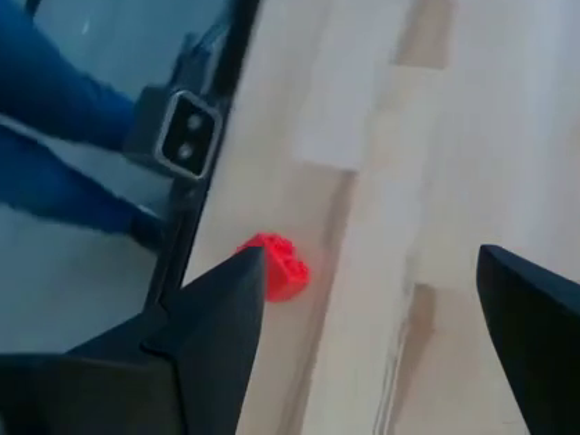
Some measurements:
**Question:** how much further forward from the gripper tips to the red block at pixel (287, 269)
**Answer:** ~4.2 inches

**Question:** In the end effector frame, what up/down move lines me up with the red block at pixel (287, 269)?
**Answer:** 2.6 inches down

**Question:** Is the red block at pixel (287, 269) on the gripper's right or left side?
**Answer:** left

